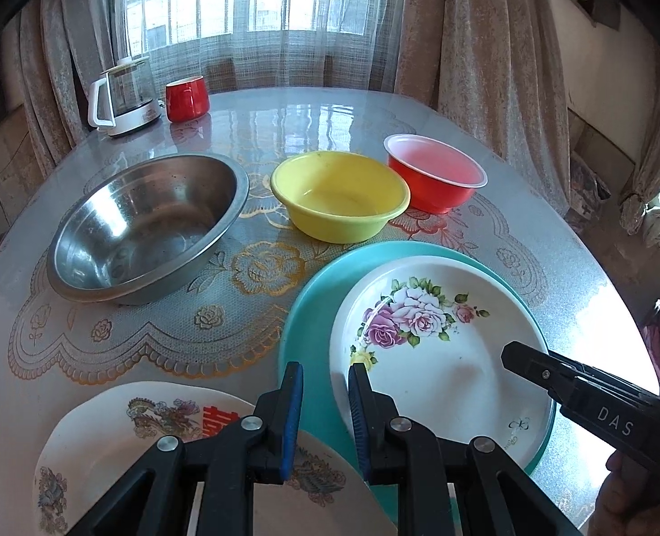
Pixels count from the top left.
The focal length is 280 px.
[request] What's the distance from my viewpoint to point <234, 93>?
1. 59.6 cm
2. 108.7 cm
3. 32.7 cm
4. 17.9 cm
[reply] 1
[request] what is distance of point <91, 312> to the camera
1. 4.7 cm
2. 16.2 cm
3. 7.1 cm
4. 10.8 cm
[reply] 2
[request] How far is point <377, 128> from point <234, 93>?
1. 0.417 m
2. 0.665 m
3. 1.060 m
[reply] 1
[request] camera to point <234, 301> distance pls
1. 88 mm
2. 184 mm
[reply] 2
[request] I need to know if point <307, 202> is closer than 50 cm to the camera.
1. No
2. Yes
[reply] 2
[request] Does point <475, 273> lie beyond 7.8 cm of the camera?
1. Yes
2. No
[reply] 1
